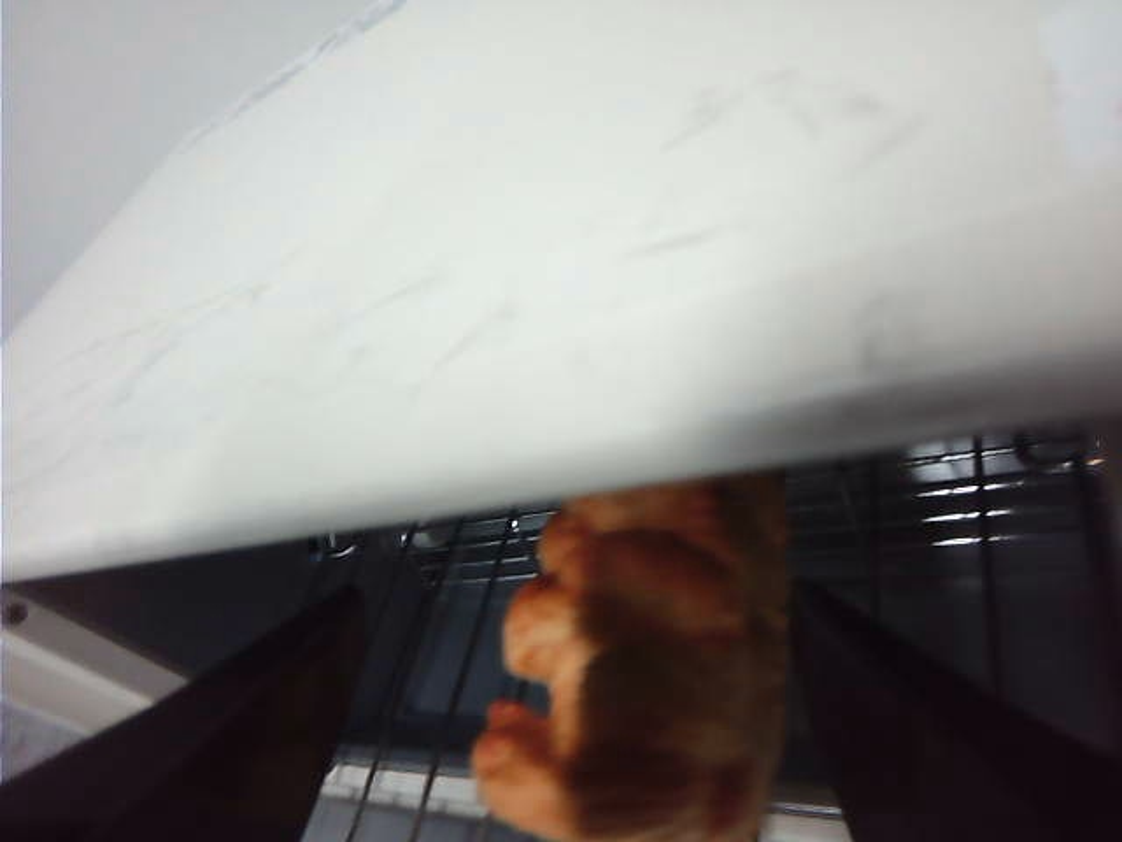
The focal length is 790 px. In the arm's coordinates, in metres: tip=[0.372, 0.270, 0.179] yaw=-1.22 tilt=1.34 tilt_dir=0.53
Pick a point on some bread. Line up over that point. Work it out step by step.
Bread: at (640, 686)
Spot straight below the gripper: (581, 608)
Error right in the image ≈ 0.001 m
Error up in the image ≈ -0.008 m
Image right, in the arm's axes = (cos(yaw), sin(yaw)) = (cos(-1.22), sin(-1.22)) = (0.344, -0.939)
Image up, in the arm's axes = (-sin(yaw), cos(yaw)) = (0.939, 0.344)
Move = error right · image right + error up · image up = 0.001 · (0.344, -0.939) + (-0.008) · (0.939, 0.344) = (-0.007, -0.004) m
Goal = tip + move = (0.372, 0.270) + (-0.007, -0.004) = (0.365, 0.266) m
Distance to move = √((-0.007)² + (-0.004)²) = 0.008 m
Lined up to begin with (within 0.02 m)? 0.008 < 0.02, so yes
